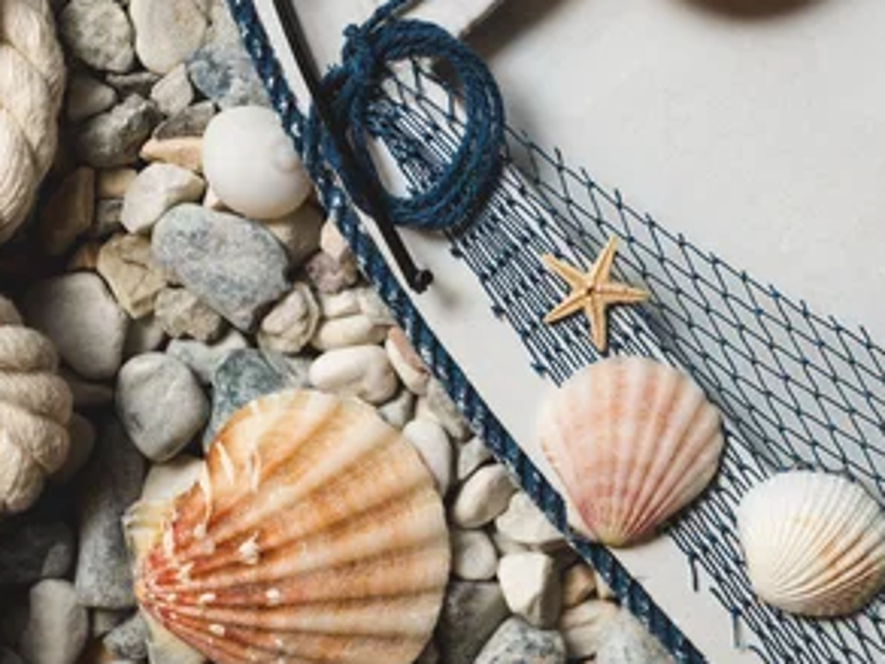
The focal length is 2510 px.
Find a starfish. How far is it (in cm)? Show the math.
Position in the image: (592, 292)
Endpoints: (568, 262), (604, 350)
Size in the image = √((604 - 568)² + (350 - 262)²) = 95 px
Physical size ≈ 1.9 cm
Distance = focal length × physical size / size in the image = 2510 × 1.9 / 95 = 50.2 cm
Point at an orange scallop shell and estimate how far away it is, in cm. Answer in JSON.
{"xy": [304, 553], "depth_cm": 52.5}
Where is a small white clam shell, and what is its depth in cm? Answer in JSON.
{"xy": [816, 544], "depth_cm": 50.3}
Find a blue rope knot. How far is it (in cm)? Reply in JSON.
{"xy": [380, 107], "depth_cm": 51.9}
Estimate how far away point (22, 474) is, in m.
0.507
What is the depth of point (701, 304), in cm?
52.8
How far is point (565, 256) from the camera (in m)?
0.514
